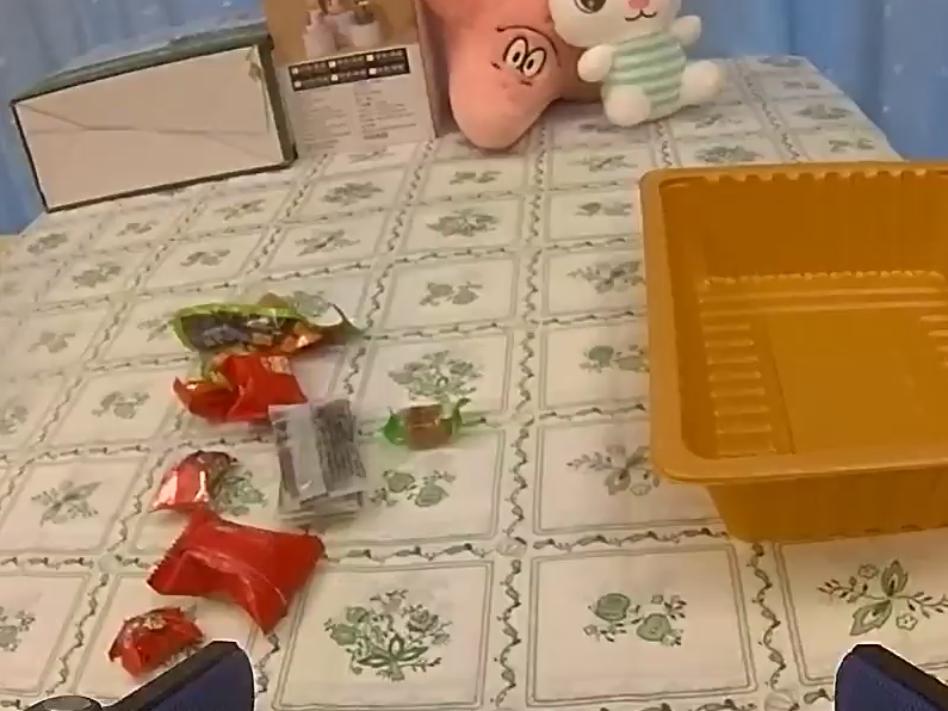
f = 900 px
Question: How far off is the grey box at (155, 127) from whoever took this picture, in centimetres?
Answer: 74.0 cm

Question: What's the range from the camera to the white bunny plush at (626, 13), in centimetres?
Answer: 68.1 cm

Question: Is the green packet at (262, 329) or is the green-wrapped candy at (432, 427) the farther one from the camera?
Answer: the green packet

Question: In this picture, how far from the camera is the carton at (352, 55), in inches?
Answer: 28.6 in

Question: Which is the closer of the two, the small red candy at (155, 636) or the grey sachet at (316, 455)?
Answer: the small red candy

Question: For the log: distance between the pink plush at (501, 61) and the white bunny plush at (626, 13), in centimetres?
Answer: 11.7 cm

